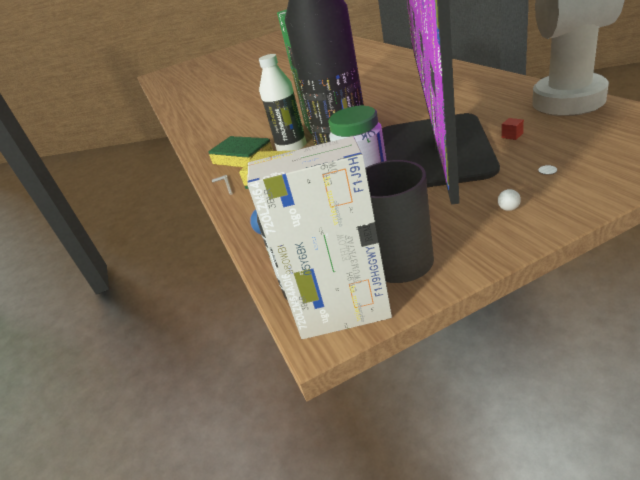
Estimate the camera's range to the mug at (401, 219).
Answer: 18.0in
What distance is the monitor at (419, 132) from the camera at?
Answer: 30.6in
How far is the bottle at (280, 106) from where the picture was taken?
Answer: 31.6in
